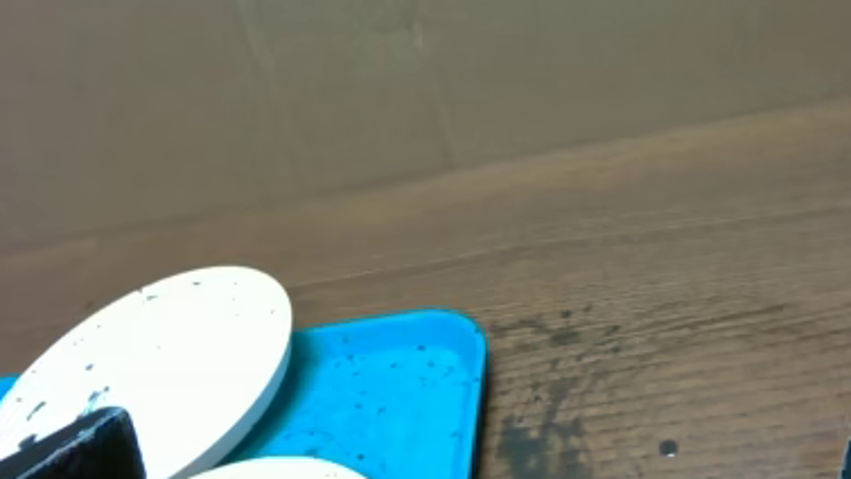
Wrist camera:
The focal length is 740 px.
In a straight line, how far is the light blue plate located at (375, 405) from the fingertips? 30.8 cm
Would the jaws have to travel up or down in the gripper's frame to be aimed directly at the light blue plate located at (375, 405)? down
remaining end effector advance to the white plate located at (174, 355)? 30.1 cm
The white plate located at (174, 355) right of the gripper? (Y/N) N
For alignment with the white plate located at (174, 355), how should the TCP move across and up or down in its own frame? left by 20.0 cm, down by 22.2 cm
